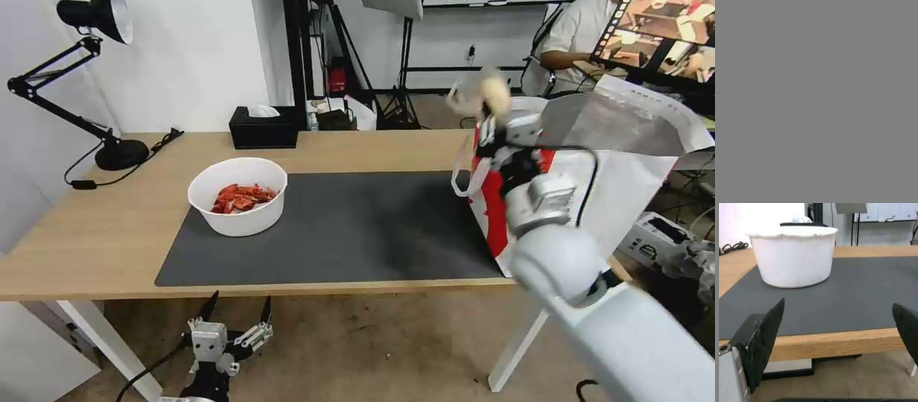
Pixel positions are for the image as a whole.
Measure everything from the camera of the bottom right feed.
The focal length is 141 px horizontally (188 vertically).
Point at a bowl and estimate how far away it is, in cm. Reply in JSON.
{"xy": [792, 256], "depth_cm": 30.0}
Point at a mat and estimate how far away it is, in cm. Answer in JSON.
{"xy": [867, 290], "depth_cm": 34.1}
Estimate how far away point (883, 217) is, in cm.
270.3
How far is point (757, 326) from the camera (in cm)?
9.3
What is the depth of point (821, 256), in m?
0.328
